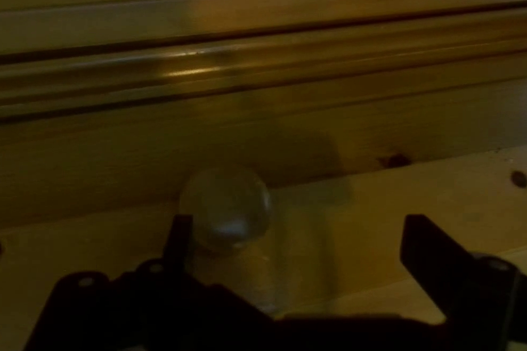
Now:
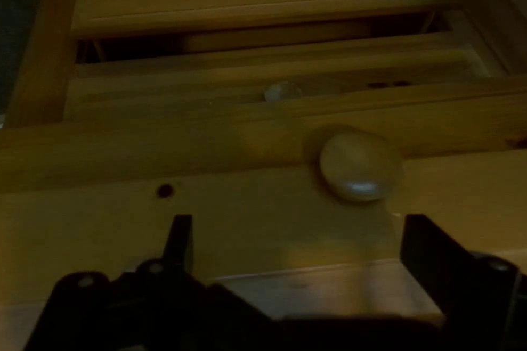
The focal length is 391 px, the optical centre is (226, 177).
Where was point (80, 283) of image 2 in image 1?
on the gripper
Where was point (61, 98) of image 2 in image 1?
out of view
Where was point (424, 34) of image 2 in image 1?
out of view
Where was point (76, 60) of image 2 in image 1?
out of view
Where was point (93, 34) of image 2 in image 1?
out of view
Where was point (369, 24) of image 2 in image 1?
out of view
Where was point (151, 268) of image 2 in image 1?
on the gripper
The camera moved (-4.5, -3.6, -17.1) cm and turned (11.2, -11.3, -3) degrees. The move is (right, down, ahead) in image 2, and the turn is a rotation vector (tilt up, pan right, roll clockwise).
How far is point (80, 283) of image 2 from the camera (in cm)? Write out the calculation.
Match in image 1: it moves with the camera, so can't triangulate
Estimated depth: about 10.5 cm
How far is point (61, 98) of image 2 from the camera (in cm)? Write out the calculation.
Match in image 1: out of view, so can't triangulate
Estimated depth: about 48.0 cm
